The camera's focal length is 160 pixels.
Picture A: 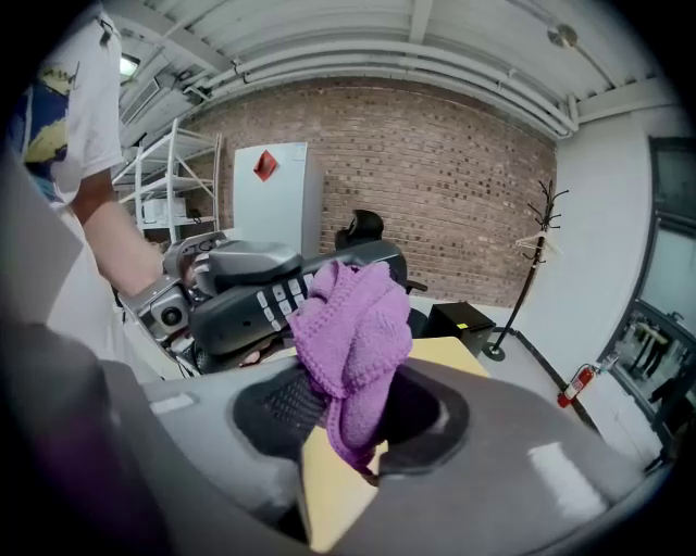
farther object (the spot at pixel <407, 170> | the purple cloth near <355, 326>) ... spot at pixel <407, 170>
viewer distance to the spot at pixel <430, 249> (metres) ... 1.5
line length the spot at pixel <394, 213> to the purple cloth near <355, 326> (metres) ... 1.5
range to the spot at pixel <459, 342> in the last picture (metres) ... 0.5
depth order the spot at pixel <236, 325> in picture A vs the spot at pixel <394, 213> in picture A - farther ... spot at pixel <394, 213> in picture A
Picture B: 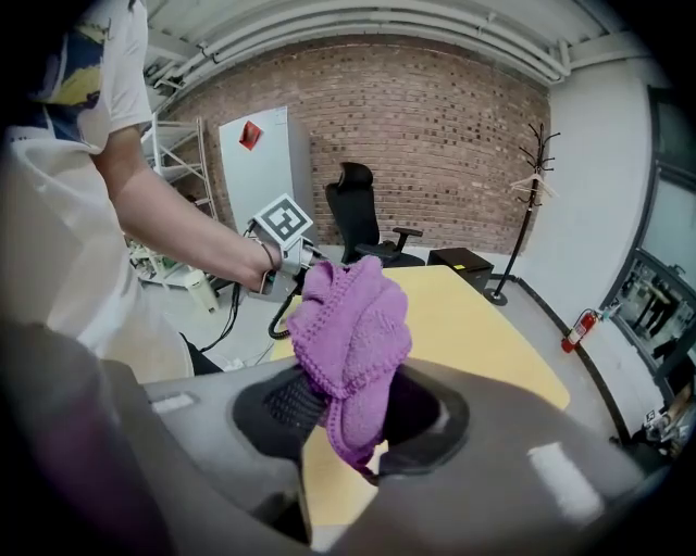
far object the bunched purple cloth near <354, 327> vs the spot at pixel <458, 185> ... spot at pixel <458, 185>
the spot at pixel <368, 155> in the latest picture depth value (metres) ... 1.3
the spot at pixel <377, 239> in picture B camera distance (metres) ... 1.3
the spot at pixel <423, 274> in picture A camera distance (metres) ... 1.6
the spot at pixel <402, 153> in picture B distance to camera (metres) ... 1.2
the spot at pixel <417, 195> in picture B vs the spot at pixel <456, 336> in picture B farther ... spot at pixel <417, 195> in picture B
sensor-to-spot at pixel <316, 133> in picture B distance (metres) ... 1.2
